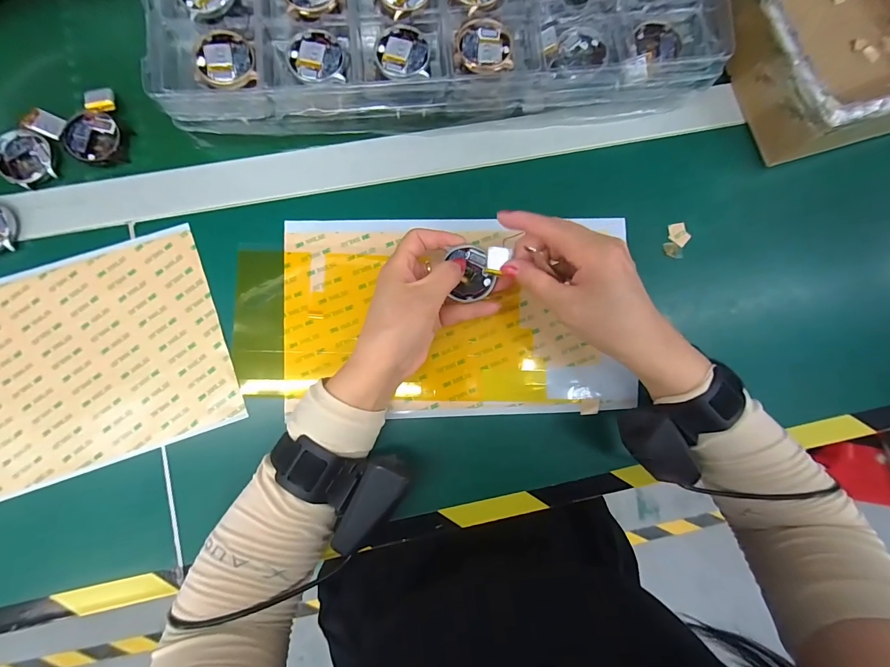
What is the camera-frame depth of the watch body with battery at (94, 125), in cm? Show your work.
Opposite edges: (91, 90), (91, 163)
Real size parallel to the image plane ≈ 6.3 cm
Size in the image = 163 - 90 = 73 px
Focal length ≈ 380 px
Distance = focal length × real size / size in the image = 380 × 6.3 / 73 = 32.8 cm
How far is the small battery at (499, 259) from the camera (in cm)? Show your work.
Opposite edges: (499, 246), (499, 275)
Real size parallel to the image plane ≈ 2.2 cm
Size in the image = 275 - 246 = 29 px
Distance = focal length × real size / size in the image = 380 × 2.2 / 29 = 28.8 cm
